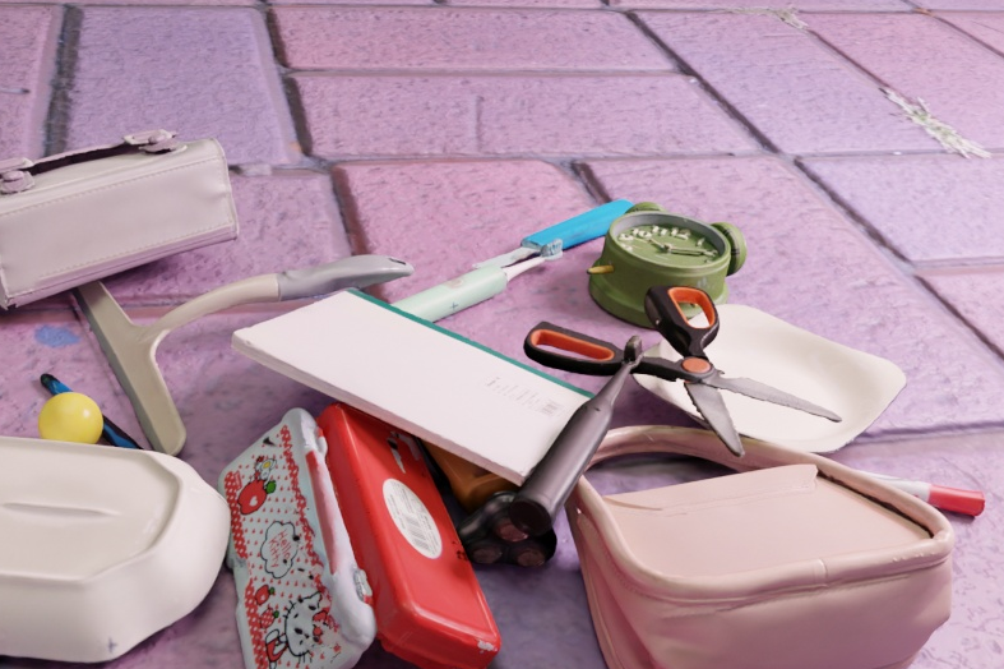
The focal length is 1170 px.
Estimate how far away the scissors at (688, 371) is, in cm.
81.7
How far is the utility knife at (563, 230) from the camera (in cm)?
104.4
